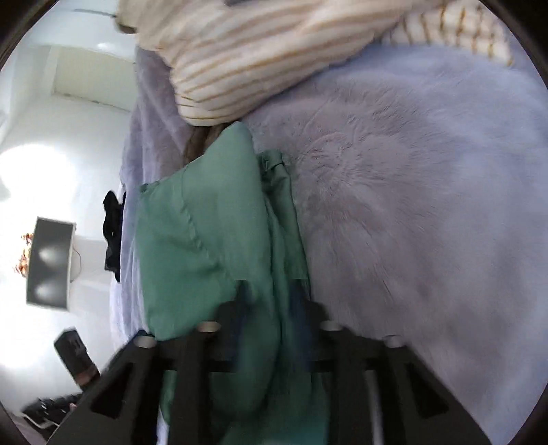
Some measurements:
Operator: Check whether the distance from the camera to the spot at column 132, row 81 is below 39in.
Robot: No
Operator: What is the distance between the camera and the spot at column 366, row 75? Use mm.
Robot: Its depth is about 119mm.
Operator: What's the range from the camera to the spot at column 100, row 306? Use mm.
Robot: 1230mm or so.
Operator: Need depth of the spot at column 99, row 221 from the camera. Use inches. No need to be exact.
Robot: It's roughly 59in from the lens.
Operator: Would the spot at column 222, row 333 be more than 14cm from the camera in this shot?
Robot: No
